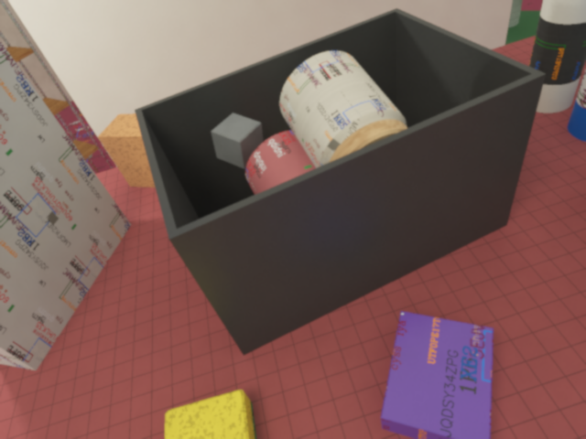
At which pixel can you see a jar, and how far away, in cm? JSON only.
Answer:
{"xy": [336, 107], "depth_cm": 30.7}

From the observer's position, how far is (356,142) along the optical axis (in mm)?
294

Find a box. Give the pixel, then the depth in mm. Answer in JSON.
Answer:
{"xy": [439, 380], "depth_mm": 308}

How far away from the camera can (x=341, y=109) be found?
30.5cm

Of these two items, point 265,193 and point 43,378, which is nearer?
point 265,193

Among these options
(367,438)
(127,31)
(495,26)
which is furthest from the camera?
(495,26)

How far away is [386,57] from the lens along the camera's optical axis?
1.545 ft

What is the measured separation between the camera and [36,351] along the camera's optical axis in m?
0.418

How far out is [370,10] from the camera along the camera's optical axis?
0.924m

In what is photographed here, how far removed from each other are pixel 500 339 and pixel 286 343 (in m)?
0.187

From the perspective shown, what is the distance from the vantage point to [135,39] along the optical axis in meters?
0.850

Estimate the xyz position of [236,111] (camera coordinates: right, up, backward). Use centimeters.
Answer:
(-6.1, 11.7, -44.0)

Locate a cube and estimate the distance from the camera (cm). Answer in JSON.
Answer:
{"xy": [237, 139], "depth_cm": 38.3}

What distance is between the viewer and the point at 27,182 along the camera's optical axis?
402mm

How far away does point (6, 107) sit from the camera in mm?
380

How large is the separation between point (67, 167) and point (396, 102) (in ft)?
1.299

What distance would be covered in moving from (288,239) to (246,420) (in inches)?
5.71

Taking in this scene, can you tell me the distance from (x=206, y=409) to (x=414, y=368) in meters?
0.168

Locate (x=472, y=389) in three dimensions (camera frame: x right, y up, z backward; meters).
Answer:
(0.131, -0.125, -0.299)

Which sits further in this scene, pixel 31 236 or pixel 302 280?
pixel 31 236
